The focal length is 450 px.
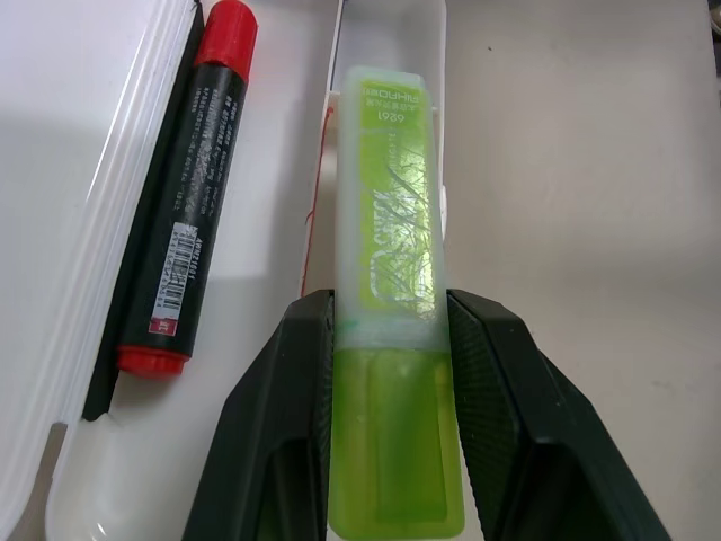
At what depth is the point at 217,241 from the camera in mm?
129

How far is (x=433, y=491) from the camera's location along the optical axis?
82 millimetres

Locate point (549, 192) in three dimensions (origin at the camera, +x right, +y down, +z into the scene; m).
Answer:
(0.064, -0.027, 0.151)

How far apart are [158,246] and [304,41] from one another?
0.299ft

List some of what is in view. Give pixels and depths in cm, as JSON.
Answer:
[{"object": "green highlighter", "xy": [393, 327], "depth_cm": 9.1}]

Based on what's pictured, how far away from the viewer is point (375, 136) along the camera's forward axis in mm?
113

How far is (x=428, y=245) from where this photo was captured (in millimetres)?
102

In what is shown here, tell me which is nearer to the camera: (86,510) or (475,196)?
(86,510)

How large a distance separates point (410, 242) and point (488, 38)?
0.362 feet

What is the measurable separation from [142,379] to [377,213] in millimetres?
74

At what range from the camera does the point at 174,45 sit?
0.13 metres

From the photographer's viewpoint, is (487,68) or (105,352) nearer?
(105,352)

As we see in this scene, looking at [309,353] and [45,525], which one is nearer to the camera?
[309,353]

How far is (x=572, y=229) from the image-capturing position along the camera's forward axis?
0.15 meters

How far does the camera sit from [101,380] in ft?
0.36

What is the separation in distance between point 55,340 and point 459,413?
90 millimetres

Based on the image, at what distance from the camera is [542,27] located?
0.17 m

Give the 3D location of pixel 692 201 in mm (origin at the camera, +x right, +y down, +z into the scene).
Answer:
(118, -26, 157)
